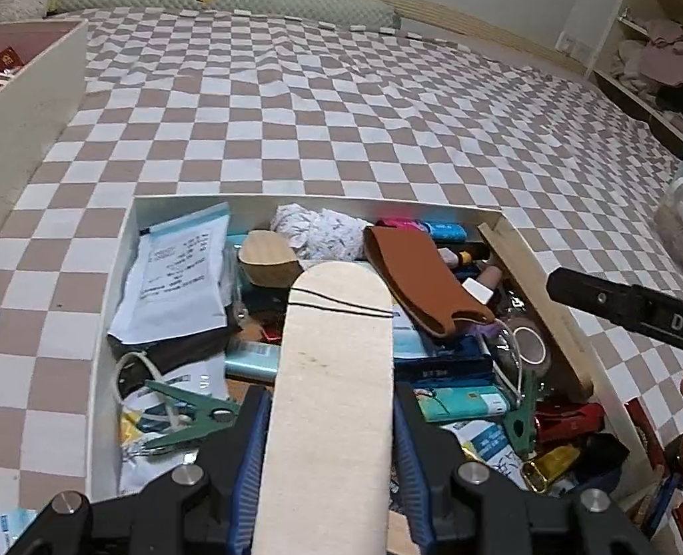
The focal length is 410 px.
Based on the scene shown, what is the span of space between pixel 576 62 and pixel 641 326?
161.2 cm

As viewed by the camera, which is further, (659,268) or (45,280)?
(659,268)

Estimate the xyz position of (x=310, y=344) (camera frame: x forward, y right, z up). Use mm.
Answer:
(118, -9, -20)

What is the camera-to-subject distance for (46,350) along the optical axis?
0.670 ft

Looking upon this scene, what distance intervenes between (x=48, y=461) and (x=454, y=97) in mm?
752

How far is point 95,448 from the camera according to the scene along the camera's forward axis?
14.1 cm

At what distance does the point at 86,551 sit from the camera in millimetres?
53

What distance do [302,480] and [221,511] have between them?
0.028 m

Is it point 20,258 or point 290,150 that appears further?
point 290,150

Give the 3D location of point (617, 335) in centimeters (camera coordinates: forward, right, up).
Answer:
(34.4, 28.0, -5.6)

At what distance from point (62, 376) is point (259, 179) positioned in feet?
0.815

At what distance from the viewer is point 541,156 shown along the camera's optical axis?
0.602 metres

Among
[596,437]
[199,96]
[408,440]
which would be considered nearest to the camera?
[408,440]

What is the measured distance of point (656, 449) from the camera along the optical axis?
248 millimetres

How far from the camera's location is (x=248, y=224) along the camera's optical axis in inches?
11.47

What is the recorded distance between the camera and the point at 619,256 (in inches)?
18.01

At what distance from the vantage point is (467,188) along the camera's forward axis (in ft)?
1.499

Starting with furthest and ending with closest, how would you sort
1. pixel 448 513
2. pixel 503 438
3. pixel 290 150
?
1. pixel 290 150
2. pixel 503 438
3. pixel 448 513

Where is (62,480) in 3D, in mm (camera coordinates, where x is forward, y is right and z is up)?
(156, -144, -104)

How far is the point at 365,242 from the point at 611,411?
8.52 inches

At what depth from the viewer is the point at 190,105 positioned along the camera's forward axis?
445 mm

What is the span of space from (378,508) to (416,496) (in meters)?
0.017

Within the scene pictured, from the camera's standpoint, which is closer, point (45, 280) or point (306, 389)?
point (306, 389)
